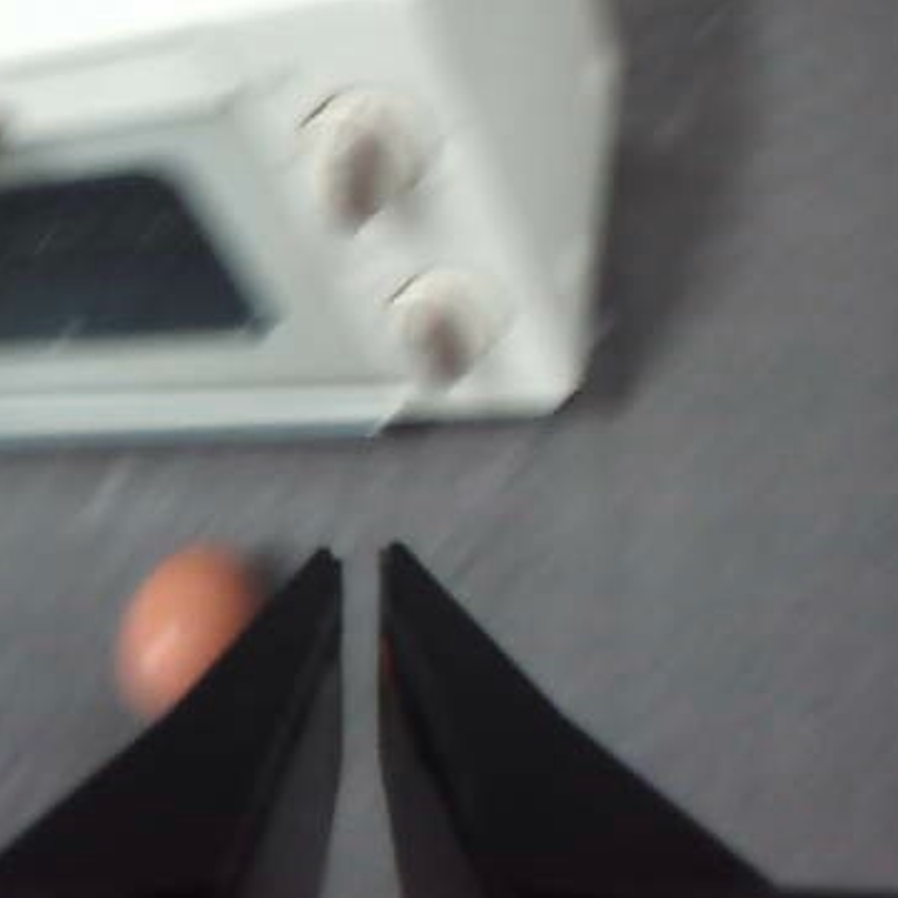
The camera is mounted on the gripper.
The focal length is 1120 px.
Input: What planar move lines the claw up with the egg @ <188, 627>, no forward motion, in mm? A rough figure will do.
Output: Left 56 mm, down 164 mm
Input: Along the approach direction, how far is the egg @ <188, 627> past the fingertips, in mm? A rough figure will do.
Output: 210 mm
